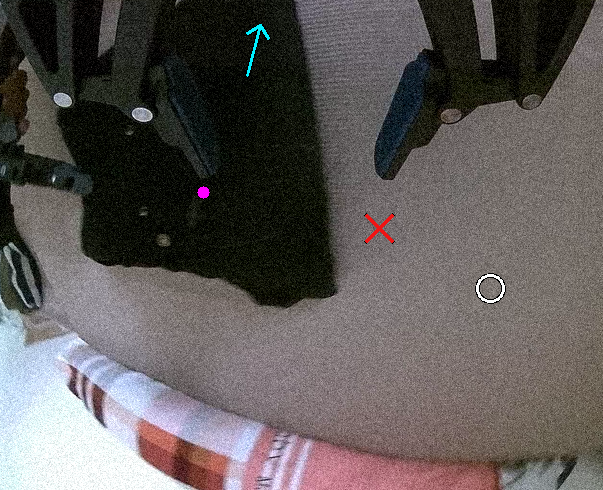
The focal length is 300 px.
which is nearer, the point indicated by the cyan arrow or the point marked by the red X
the point indicated by the cyan arrow
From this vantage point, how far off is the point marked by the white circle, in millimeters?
186 millimeters
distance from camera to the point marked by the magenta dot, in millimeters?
199 millimeters
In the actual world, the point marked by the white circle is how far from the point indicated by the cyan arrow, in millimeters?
241 millimeters
